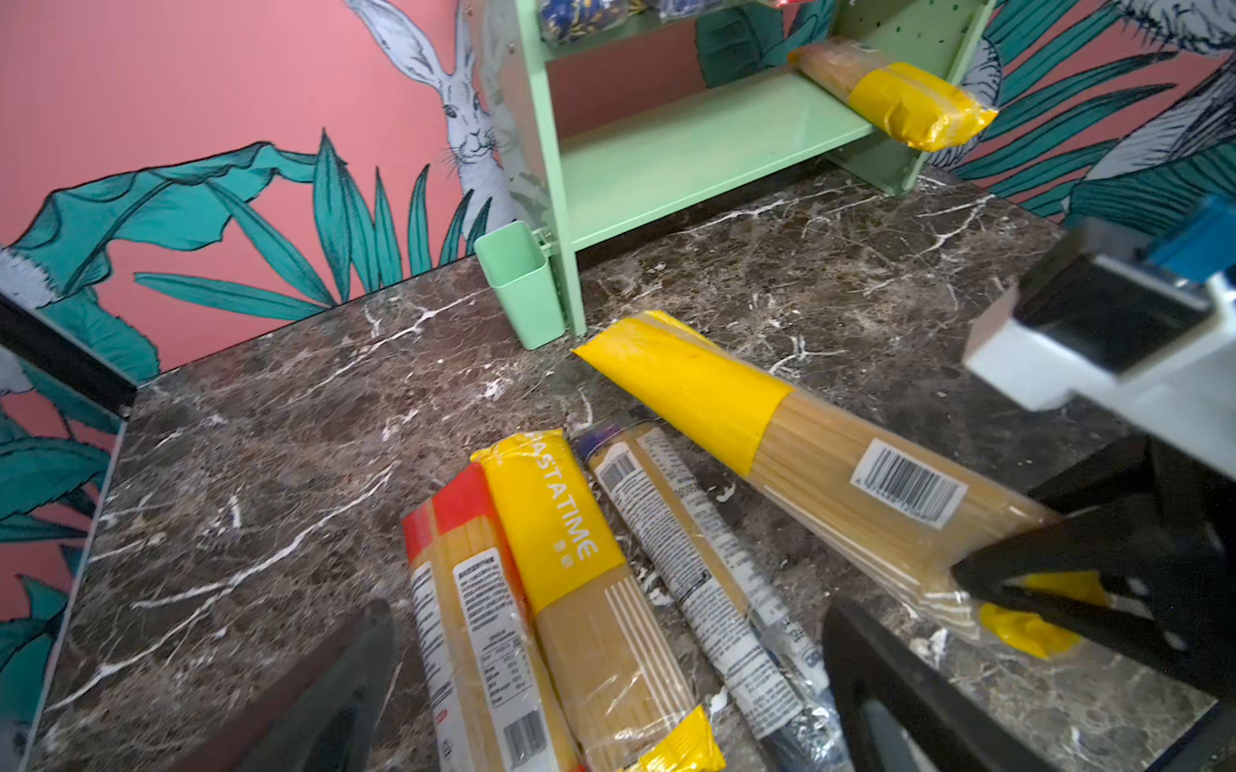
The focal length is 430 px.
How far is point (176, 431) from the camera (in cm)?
49.0
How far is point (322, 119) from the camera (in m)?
0.495
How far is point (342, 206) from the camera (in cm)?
55.5
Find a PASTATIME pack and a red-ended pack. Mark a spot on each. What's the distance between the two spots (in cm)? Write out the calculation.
PASTATIME pack: pixel (568, 534), depth ≈ 33.8 cm
Red-ended pack: pixel (461, 587), depth ≈ 31.6 cm
Gap across the image ≈ 8.1 cm
Depth gap = 33.8 - 31.6 = 2.2 cm
Total distance = sqrt(gap across the image^2 + depth gap^2) = sqrt(8.1^2 + 2.2^2) = 8.4 cm
